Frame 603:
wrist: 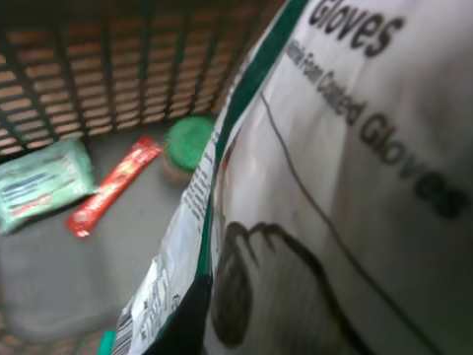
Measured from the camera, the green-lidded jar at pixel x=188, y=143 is 380 millimetres away.
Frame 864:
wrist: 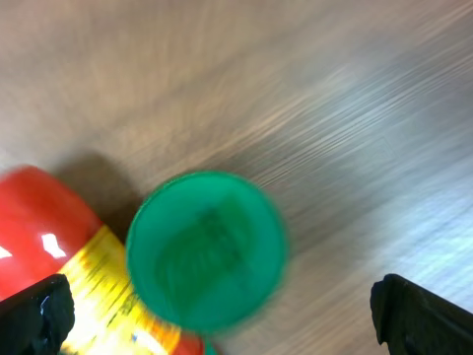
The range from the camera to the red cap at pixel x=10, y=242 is 142 millimetres.
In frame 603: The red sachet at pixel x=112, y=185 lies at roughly 412 millimetres from the camera.
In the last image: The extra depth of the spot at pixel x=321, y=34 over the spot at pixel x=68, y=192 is 62 millimetres.
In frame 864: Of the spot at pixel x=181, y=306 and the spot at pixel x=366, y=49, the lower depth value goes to the spot at pixel x=181, y=306.
